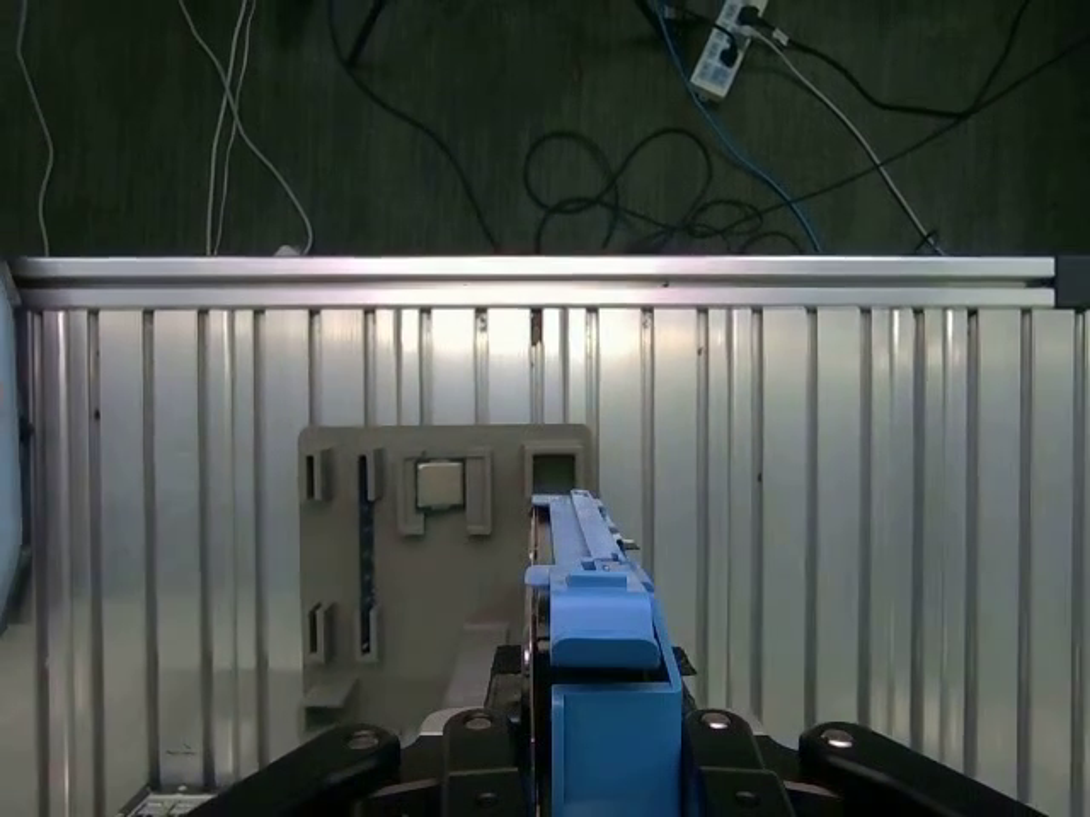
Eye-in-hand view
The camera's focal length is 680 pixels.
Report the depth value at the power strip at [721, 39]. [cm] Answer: The power strip at [721, 39] sits about 130.9 centimetres away.
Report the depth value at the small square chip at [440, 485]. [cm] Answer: The small square chip at [440, 485] sits about 47.0 centimetres away.
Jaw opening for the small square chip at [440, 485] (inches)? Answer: About 1.3 inches, judging by the image.
